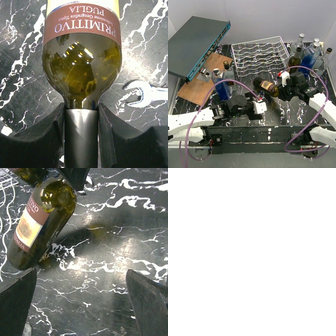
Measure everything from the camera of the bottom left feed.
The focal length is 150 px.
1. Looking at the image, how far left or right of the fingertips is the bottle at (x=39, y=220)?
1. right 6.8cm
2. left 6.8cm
2
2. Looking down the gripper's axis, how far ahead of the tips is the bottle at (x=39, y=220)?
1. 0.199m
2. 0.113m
2
